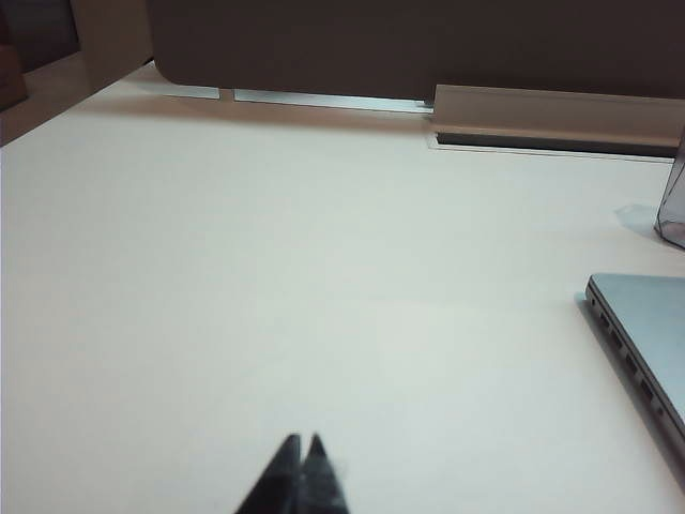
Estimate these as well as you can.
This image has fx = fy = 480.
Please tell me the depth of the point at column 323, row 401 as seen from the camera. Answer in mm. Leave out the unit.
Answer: 279
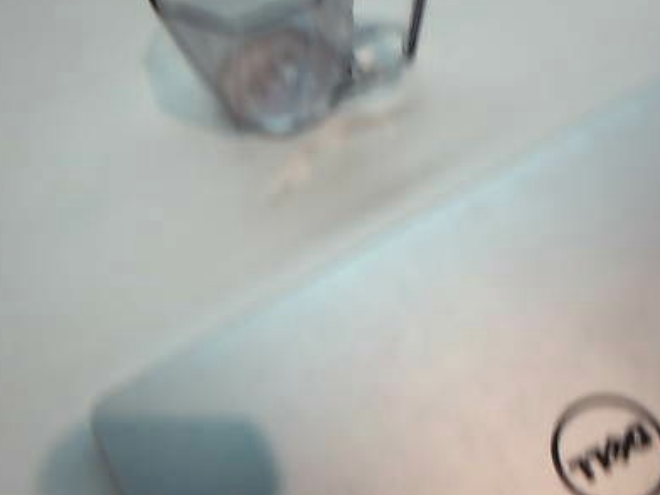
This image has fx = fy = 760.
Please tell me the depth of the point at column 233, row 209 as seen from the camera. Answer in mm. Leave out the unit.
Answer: 345
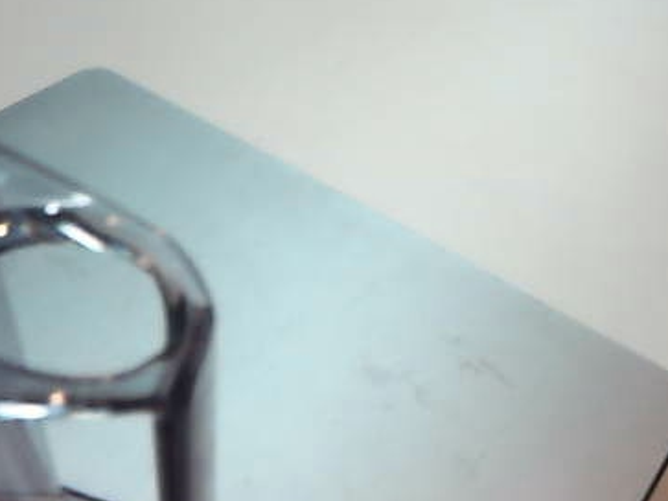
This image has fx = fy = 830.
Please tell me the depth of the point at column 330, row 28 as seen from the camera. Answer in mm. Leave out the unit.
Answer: 368
